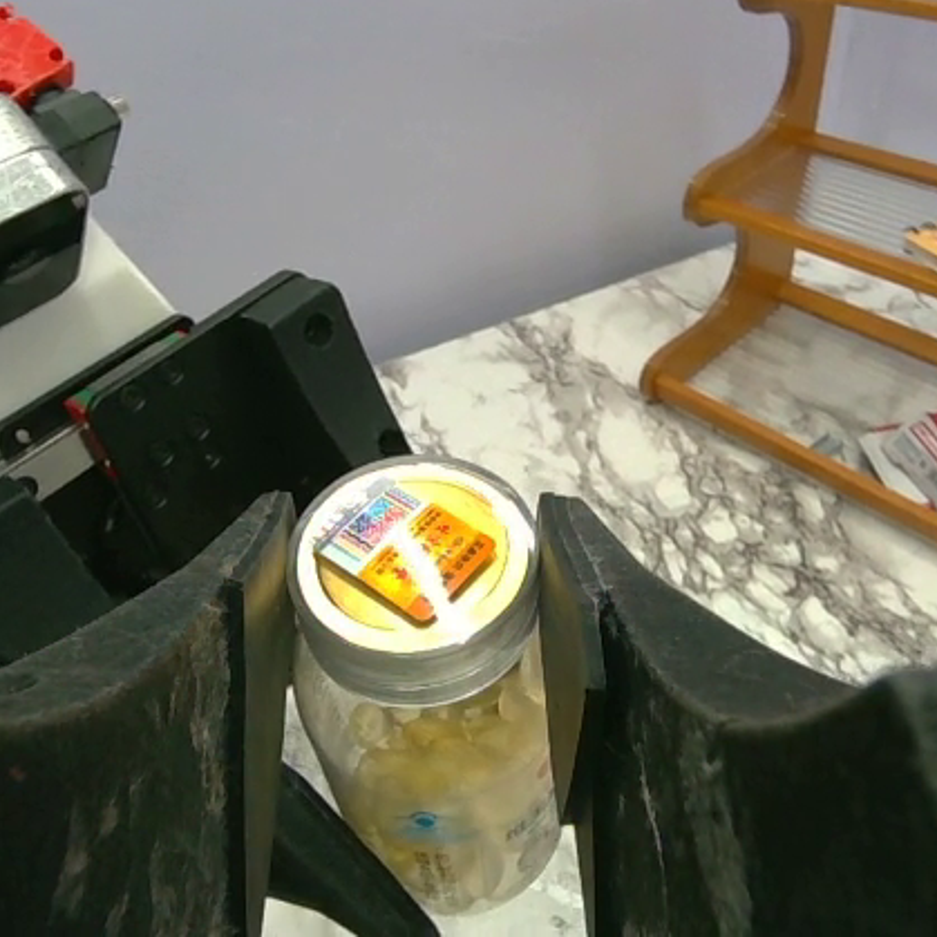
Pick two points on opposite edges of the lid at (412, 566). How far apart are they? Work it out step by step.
True size ≈ 3.9 cm
Edges: (412, 457), (412, 703)
Size in pixels = 703 - 457 = 246 px
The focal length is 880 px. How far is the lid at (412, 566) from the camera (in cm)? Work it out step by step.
Distance = focal length × true size / size in pixels = 880 × 3.9 / 246 = 14.0 cm
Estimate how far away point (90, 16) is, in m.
0.56
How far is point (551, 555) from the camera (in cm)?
12.6
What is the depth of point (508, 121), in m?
0.73
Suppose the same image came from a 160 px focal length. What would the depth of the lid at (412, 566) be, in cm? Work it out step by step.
Distance = focal length × true size / size in pixels = 160 × 3.9 / 246 = 2.5 cm
